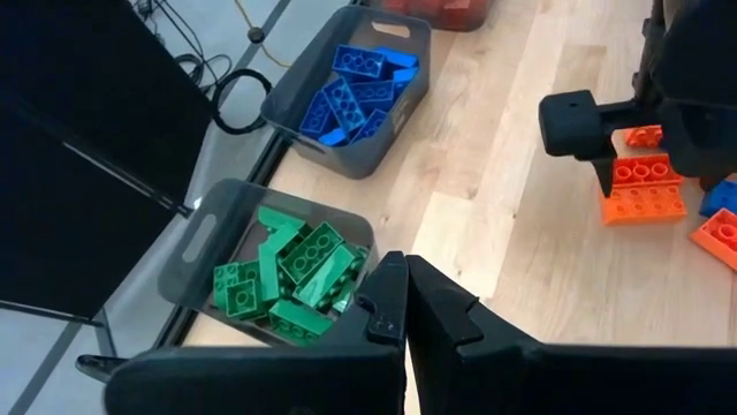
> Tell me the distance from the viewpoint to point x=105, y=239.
roughly 1.363 metres
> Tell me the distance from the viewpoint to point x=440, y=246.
roughly 0.402 metres
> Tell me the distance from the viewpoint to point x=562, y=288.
roughly 0.357 metres
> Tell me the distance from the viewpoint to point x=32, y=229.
roughly 1.148 metres
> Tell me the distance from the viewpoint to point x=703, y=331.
roughly 0.317 metres
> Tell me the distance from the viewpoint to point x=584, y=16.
roughly 0.492 metres
